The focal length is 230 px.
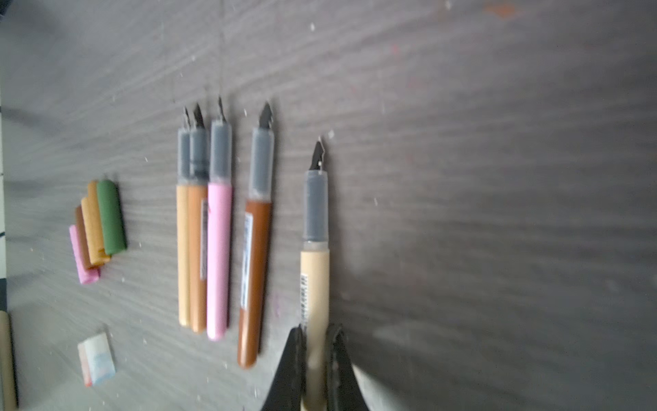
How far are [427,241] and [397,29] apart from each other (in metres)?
0.074

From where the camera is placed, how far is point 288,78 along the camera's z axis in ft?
0.361

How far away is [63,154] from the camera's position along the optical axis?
0.267 meters

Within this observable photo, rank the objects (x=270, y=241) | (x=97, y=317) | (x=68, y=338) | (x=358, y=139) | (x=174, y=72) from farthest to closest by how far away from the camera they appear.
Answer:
(x=68, y=338), (x=97, y=317), (x=174, y=72), (x=270, y=241), (x=358, y=139)

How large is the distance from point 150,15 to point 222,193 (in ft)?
0.496

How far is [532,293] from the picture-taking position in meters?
0.068

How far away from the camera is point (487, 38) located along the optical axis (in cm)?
7.3

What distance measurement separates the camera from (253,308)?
0.113 m

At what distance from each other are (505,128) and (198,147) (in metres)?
0.136

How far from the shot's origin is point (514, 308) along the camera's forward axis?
0.070m

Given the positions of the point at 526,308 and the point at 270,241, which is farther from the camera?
the point at 270,241

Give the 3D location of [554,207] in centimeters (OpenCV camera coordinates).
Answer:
(6.9, 0.0, 6.6)

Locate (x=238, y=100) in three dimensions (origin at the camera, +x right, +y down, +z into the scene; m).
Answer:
(-0.042, -0.055, 0.126)

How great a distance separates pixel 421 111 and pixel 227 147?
0.094 meters

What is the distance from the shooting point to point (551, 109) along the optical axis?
0.066 metres

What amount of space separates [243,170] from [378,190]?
0.241 feet

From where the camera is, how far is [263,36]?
117 mm

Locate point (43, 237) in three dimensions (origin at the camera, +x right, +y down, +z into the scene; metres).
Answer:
(-0.368, 0.038, 0.312)

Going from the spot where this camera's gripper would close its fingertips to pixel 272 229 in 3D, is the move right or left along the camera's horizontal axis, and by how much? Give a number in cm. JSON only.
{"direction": "left", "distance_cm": 2.0}

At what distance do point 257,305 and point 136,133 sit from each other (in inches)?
6.46

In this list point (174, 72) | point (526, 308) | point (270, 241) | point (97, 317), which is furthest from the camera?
point (97, 317)

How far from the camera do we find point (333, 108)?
0.325 ft

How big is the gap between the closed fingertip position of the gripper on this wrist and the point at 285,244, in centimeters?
4.0

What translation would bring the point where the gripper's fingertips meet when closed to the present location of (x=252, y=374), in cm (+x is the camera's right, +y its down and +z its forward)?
(-3.2, 3.4, 3.0)

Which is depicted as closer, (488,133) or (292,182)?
(488,133)

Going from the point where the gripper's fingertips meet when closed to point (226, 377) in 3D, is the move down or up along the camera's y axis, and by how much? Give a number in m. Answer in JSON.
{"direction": "down", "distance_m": 0.043}

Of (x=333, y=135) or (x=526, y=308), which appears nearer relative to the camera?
(x=526, y=308)
